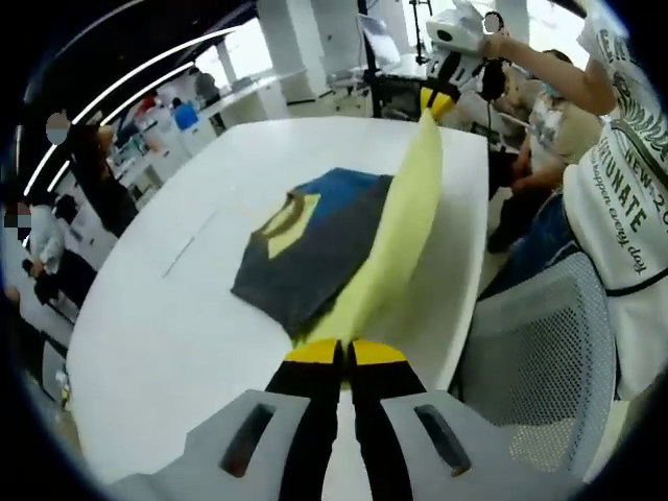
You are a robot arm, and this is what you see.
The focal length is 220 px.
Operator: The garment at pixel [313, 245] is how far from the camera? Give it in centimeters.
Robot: 35.5 centimetres
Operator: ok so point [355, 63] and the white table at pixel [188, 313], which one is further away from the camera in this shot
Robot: point [355, 63]
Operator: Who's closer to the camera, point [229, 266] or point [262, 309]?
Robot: point [262, 309]
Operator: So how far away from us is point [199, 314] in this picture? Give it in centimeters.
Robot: 32.5 centimetres
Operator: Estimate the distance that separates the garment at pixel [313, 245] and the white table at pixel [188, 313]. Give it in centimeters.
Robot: 27.8 centimetres
